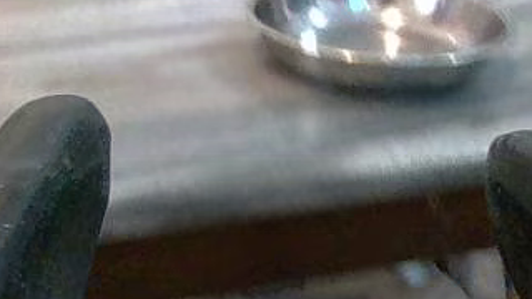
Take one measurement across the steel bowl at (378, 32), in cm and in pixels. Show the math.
Real span: about 14.5 cm
Opposite edges: (261, 32), (506, 32)
Apparent span = 506 - 261 = 245 px
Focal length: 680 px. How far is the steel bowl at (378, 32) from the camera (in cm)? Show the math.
Depth = focal length * real span / apparent span = 680 * 14.5 / 245 = 40.2 cm
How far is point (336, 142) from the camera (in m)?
0.326
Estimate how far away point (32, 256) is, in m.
0.068
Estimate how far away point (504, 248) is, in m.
0.098
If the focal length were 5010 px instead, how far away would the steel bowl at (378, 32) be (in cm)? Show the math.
Depth = focal length * real span / apparent span = 5010 * 14.5 / 245 = 296.5 cm
